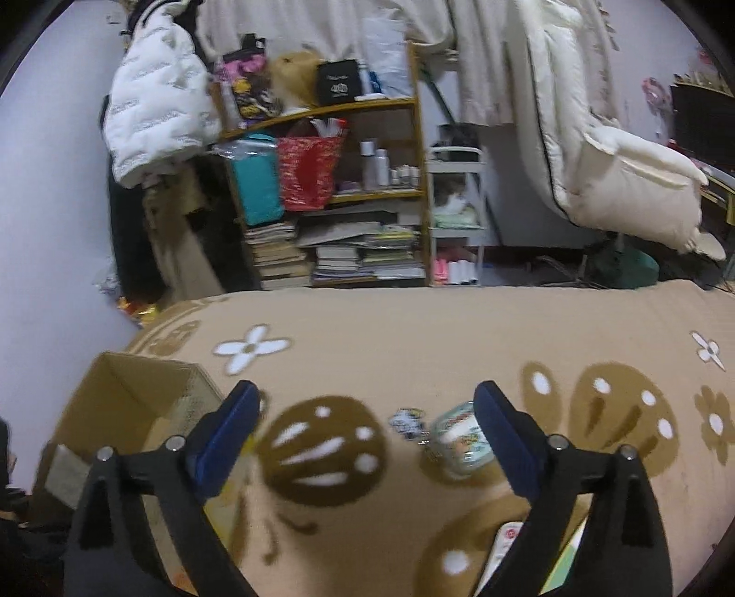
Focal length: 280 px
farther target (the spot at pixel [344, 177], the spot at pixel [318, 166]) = spot at pixel [344, 177]
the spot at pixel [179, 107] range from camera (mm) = 527
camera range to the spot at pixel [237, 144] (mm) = 792
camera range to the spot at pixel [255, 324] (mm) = 393
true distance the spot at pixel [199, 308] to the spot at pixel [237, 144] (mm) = 658
